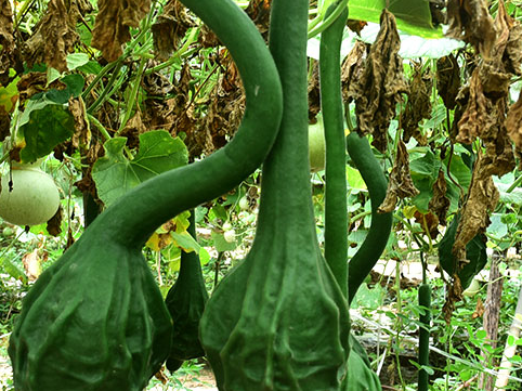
Query: Would you mind estimating how wide the small round gourd seen at [27, 196] is?
Result: The span of the small round gourd seen at [27, 196] from edge to edge is 0.10 m.
Query: Which has the larger distance to the camera, the dark green gourd seen at [283, 262] or the small round gourd seen at [27, 196]?
Result: Ranking the dark green gourd seen at [283, 262] and the small round gourd seen at [27, 196] by depth, the farther comes out as the small round gourd.
Query: How far do you reckon the small round gourd seen at [27, 196] is from the dark green gourd seen at [283, 262]?
Result: The real-world distance between the small round gourd seen at [27, 196] and the dark green gourd seen at [283, 262] is approximately 1.21 m.
